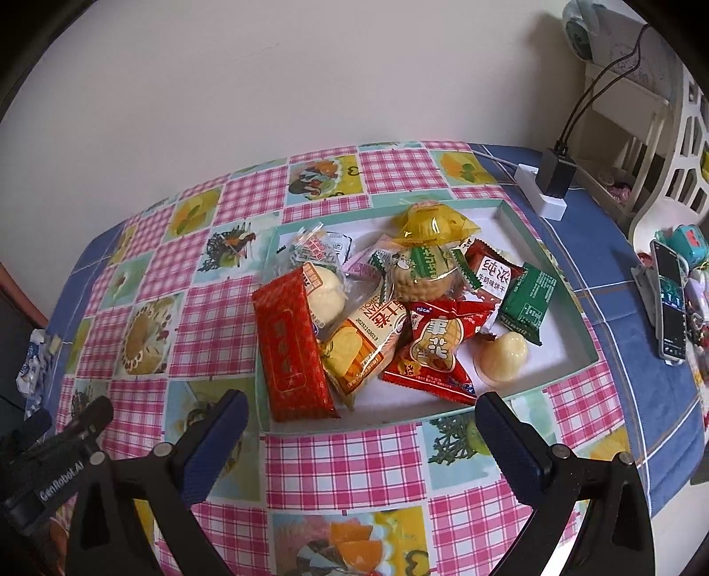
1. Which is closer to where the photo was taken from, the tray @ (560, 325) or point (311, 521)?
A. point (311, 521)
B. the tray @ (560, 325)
A
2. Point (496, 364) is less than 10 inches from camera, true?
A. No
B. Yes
B
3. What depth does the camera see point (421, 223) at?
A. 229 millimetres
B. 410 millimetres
A
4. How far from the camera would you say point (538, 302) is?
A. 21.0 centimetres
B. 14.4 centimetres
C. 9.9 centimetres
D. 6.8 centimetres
A
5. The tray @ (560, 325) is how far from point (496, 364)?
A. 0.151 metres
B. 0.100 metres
B
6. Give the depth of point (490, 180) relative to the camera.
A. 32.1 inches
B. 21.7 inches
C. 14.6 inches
C
